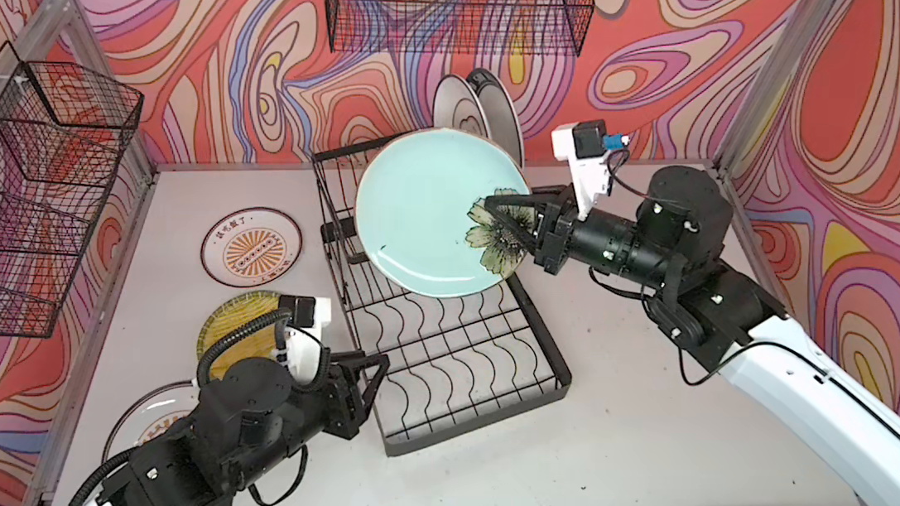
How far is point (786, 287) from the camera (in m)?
1.095
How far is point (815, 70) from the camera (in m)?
1.014
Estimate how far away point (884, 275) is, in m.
0.849
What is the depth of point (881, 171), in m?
0.857
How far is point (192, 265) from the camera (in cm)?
109.2
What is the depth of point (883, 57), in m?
0.854
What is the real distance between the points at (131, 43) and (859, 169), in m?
1.178
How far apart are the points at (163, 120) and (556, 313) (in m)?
0.825
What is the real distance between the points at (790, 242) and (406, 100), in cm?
73.4
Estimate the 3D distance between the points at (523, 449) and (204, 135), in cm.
83.4
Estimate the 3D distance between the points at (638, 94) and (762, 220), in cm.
34.0
